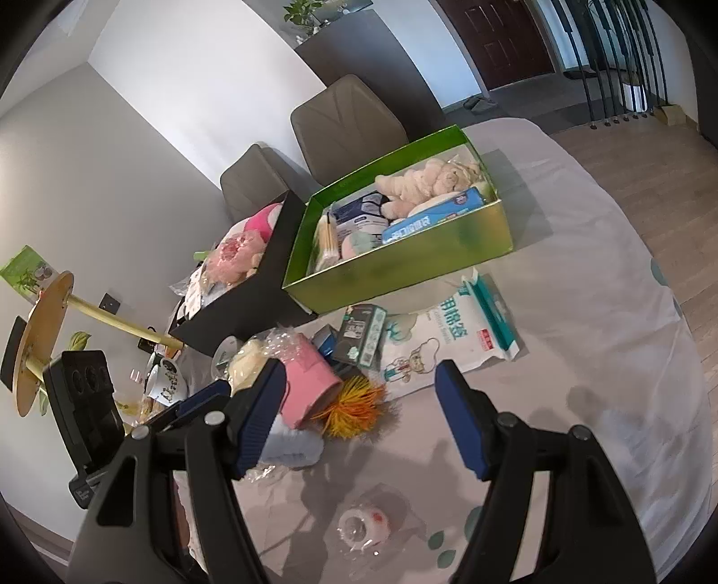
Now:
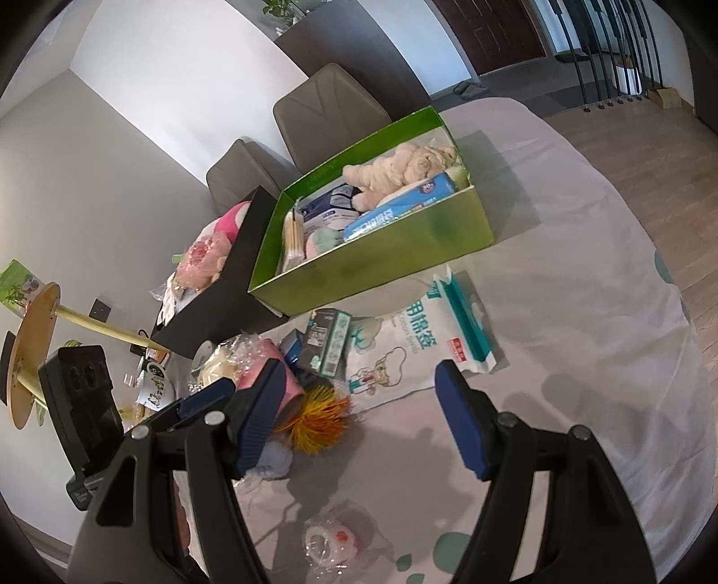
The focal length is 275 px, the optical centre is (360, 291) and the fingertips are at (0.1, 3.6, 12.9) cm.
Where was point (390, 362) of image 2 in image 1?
[424, 351]
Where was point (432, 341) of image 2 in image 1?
[464, 332]
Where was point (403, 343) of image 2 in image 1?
[437, 334]
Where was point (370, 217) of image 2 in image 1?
[407, 223]
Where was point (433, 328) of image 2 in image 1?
[465, 320]
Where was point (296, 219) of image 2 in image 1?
[330, 222]
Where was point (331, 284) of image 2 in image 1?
[362, 284]
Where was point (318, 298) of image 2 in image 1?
[348, 297]
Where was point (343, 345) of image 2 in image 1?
[379, 338]
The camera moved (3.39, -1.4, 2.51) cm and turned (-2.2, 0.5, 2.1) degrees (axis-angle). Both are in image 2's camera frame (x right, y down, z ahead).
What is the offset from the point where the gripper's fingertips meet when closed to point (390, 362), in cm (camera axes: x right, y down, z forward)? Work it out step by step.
Match in image 1: (424, 351)
Lens distortion: too large to triangulate
Estimated depth ~ 21.7 cm
Right of the camera = (x - centre x) * depth / focal length = (390 - 360) * 21.7 / 275 = 2.4 cm
Down from the camera = (y - centre y) * depth / focal length = (362 - 291) * 21.7 / 275 = 5.6 cm
Offset = (right, down, depth) - fingertips = (2.4, 5.6, 21.7) - (0.1, 3.6, 12.9) = (2.3, 2.0, 8.8) cm
Would closing now pinch that exact spot? no
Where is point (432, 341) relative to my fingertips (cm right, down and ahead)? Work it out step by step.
Match in image 1: (464, 332)
Lens distortion: too large to triangulate
Estimated depth ~ 20.1 cm
Right of the camera ~ 5.5 cm
Down from the camera ~ 3.7 cm
Offset = (right, down, depth) - fingertips = (5.5, 3.7, 20.1) - (0.1, 3.6, 12.9) = (5.4, 0.1, 7.2) cm
Would closing now pinch that exact spot? no
